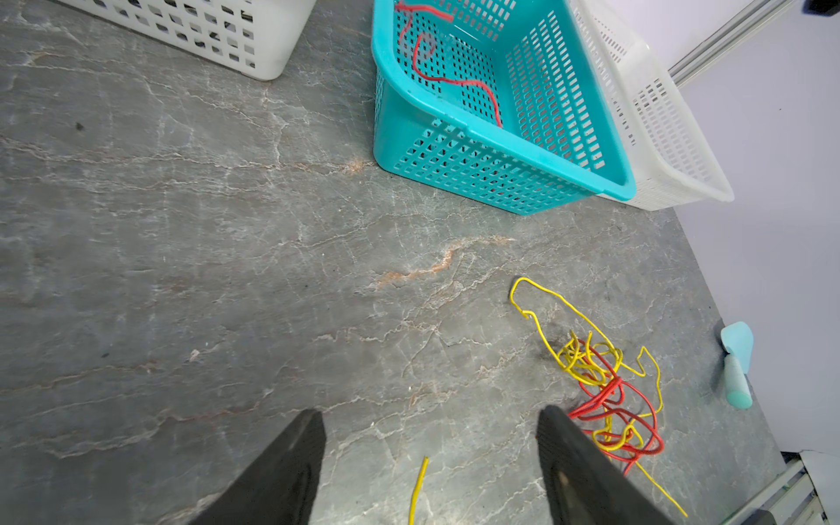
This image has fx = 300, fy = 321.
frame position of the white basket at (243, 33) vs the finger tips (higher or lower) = higher
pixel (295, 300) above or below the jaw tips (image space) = above
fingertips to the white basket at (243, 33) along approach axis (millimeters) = 181
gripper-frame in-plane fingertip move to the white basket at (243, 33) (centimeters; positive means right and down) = (-12, -13)
